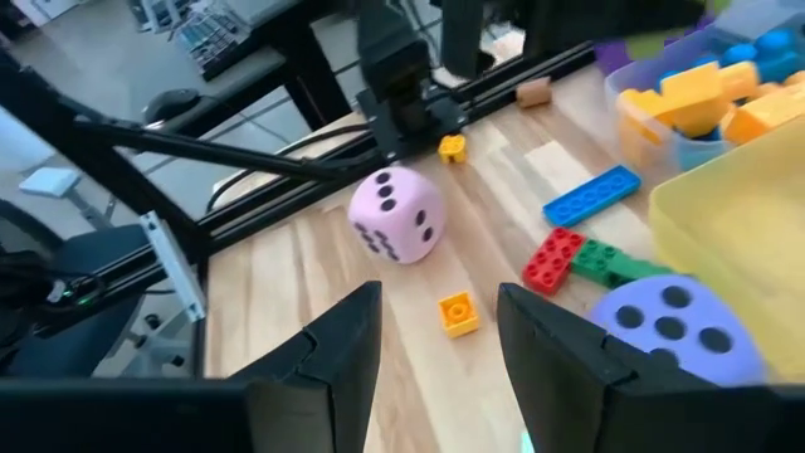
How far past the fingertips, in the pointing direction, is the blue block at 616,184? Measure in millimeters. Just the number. 313
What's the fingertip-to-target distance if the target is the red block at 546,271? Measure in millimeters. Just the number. 293
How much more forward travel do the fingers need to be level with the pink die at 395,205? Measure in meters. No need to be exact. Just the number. 0.30
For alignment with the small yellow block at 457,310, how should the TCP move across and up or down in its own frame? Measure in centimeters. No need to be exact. right 4; down 15
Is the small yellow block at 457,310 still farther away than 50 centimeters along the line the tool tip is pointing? nope
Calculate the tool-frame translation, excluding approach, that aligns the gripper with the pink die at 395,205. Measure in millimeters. left 20; down 69
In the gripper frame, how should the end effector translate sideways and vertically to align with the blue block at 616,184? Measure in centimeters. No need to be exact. right 21; down 5
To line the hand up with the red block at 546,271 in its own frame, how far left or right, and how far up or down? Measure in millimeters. right 120; down 113
